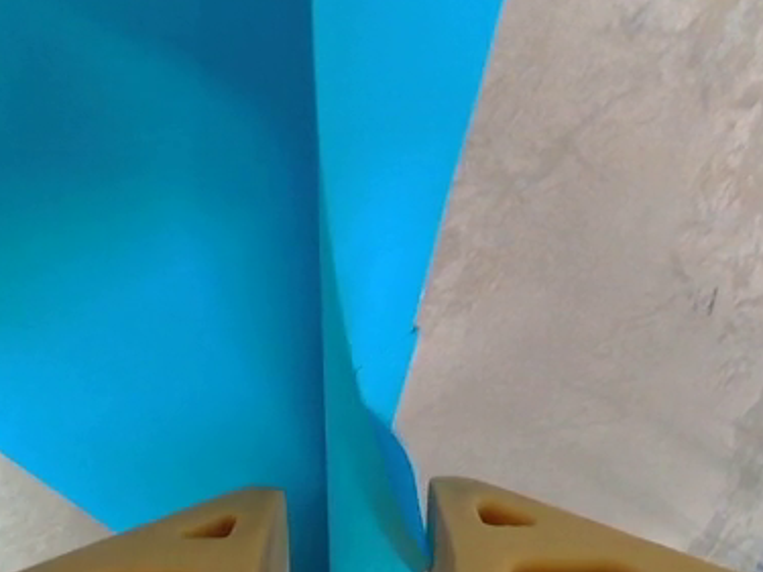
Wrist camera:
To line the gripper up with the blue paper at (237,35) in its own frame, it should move 1.6 cm to the left and 4.7 cm up.
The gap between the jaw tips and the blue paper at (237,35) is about 6.5 cm.
